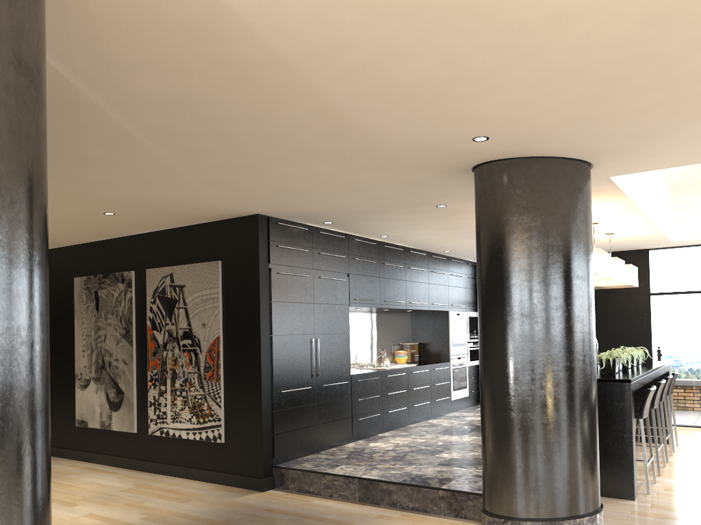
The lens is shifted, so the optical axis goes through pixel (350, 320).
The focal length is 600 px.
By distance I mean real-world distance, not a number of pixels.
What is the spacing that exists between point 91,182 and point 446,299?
6090 millimetres

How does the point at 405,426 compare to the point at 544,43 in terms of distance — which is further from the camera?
the point at 405,426

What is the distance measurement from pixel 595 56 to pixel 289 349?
425 centimetres

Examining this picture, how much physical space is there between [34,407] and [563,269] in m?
3.64

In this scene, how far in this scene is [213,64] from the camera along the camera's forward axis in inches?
105

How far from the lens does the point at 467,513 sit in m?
4.90

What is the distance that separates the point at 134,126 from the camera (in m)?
3.42

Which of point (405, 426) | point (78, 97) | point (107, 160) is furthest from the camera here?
point (405, 426)

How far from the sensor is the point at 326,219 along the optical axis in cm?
634

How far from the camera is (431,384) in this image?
29.6ft

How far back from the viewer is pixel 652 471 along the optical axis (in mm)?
6382

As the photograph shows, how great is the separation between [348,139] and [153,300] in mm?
3845

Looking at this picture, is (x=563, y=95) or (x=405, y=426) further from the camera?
(x=405, y=426)

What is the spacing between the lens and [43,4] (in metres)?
1.49

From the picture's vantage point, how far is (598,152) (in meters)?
4.15

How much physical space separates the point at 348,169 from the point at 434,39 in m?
1.97

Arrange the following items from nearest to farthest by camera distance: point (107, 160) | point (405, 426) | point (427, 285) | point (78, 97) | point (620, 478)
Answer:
point (78, 97) < point (107, 160) < point (620, 478) < point (405, 426) < point (427, 285)

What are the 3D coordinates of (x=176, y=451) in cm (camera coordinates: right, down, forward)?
(-190, 143, 660)

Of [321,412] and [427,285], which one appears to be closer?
[321,412]

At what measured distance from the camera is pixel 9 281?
1.32 metres

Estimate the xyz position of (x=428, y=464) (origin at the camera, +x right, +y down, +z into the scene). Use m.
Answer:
(0.76, 1.42, 5.95)

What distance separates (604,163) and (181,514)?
14.5 ft

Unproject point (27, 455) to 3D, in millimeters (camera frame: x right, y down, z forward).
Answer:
(-726, 304, 1356)
